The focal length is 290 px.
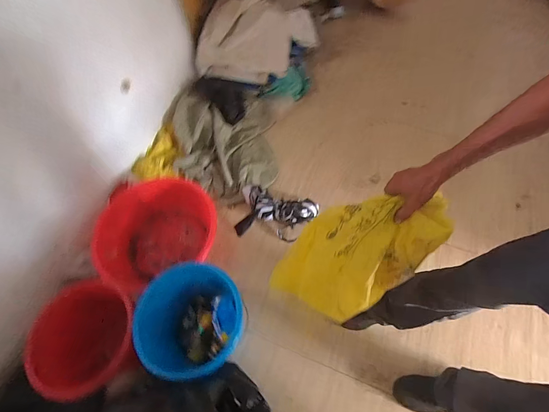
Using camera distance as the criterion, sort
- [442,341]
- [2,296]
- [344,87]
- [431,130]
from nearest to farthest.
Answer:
[442,341]
[2,296]
[431,130]
[344,87]

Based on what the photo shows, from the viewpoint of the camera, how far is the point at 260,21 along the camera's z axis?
138.0cm

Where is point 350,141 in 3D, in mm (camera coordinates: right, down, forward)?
(393, -331, 1471)

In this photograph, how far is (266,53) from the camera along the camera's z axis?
143.5cm

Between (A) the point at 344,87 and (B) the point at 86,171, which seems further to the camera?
(A) the point at 344,87

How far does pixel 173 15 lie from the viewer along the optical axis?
4.410 feet

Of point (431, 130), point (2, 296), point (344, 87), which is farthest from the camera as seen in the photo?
point (344, 87)

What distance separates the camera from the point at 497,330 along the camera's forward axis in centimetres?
95.8

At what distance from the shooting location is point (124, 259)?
3.892 ft

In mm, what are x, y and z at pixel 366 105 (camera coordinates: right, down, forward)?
(512, -561, 1591)

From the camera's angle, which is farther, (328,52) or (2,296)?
(328,52)

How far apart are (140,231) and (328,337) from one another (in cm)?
88.9

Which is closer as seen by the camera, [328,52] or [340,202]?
[340,202]

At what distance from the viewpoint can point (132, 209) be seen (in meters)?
1.24

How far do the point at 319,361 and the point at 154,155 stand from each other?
1124 mm

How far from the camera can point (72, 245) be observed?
127.2 cm

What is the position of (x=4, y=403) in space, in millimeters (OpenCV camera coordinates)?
(-770, 562, 817)

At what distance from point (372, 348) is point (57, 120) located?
4.942 ft

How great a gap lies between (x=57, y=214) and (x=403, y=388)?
1.49 metres

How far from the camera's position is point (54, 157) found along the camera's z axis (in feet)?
3.87

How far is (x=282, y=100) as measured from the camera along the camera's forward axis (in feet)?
4.97

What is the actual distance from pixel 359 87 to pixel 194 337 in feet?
5.12

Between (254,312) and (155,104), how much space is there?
43.73 inches
